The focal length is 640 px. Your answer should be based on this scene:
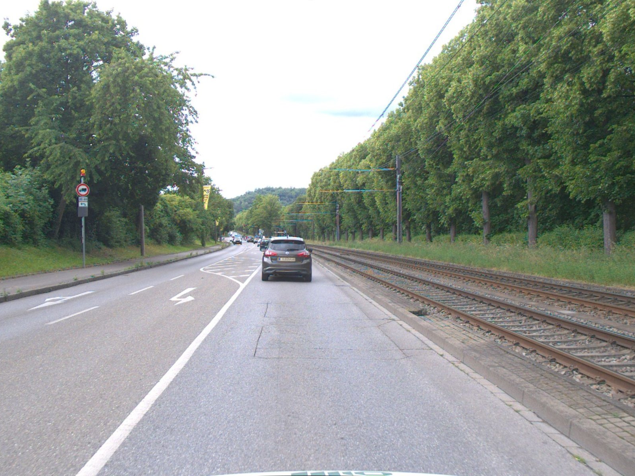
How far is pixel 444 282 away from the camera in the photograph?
22.7m

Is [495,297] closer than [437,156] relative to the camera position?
Yes

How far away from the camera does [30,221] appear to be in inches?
1259

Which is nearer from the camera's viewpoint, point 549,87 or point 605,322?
point 605,322

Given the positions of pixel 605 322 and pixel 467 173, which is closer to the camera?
pixel 605 322

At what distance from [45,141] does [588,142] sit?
26050mm

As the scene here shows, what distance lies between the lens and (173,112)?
37025mm

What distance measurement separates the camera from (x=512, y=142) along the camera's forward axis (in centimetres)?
3458

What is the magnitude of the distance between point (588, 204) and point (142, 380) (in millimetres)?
30118

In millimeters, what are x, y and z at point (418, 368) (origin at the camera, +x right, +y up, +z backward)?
(1198, -1476, -7628)

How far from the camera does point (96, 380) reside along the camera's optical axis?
678 cm

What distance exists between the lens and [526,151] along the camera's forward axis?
111ft

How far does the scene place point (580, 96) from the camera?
25.5 m

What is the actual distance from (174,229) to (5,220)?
139ft

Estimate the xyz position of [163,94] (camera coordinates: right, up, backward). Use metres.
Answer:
(-8.36, 7.42, -34.64)

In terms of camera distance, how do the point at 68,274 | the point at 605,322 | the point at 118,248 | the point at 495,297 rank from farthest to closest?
the point at 118,248 → the point at 68,274 → the point at 495,297 → the point at 605,322

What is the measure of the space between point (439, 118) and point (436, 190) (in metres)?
8.60

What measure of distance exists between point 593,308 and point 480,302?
271 centimetres

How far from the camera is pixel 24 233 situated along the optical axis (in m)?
31.5

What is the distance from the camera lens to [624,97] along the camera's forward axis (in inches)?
988

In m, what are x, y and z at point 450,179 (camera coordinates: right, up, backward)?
(10.58, 4.44, -51.03)

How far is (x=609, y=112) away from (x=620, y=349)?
60.4 ft

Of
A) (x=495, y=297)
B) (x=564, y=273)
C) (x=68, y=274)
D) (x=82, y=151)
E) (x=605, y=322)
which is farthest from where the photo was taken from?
(x=82, y=151)
